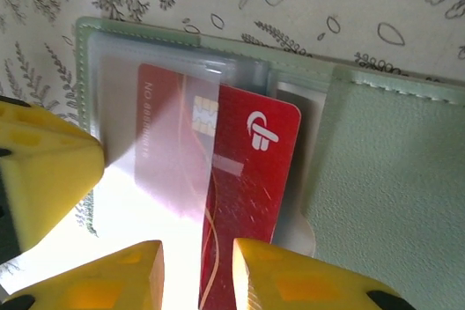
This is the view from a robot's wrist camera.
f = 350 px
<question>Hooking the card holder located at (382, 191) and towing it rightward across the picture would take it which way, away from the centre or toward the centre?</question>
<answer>away from the centre</answer>
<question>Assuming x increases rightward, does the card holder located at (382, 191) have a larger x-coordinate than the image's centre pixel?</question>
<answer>yes</answer>
